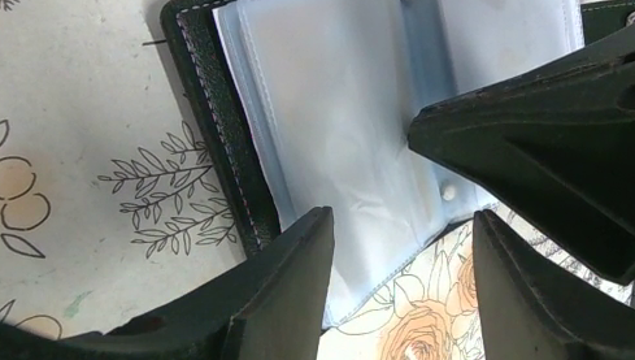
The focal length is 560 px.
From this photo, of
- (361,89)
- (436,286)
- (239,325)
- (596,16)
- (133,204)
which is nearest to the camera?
(239,325)

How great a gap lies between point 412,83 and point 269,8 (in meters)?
0.057

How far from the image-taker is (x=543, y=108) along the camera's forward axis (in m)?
0.136

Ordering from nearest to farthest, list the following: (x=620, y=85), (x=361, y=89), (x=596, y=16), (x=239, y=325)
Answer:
(x=239, y=325) < (x=620, y=85) < (x=361, y=89) < (x=596, y=16)

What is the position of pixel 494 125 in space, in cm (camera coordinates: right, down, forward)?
(5.0, -1.5, 15.1)

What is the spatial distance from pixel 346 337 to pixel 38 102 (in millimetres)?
113

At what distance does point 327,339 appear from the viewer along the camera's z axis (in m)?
0.184

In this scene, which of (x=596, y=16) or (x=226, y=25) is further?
(x=596, y=16)

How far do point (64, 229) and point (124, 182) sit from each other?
0.052 ft

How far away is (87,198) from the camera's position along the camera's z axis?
0.137m

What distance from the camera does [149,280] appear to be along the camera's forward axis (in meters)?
0.148

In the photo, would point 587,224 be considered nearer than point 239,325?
No

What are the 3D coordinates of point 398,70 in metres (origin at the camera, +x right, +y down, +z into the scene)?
(0.026, -0.035, 0.175)

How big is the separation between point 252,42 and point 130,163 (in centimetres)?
4.1

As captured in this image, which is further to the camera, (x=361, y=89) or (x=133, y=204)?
(x=361, y=89)

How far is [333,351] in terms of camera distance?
0.186 m

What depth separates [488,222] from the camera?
0.414 feet

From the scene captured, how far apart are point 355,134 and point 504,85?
0.153 ft

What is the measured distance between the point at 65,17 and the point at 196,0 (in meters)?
0.029

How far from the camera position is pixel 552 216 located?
6.39 inches

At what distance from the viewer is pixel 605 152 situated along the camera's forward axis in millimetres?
137

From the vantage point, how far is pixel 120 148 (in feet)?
0.457

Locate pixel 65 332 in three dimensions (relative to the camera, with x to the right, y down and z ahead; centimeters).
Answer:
(-5.6, 3.4, 13.9)
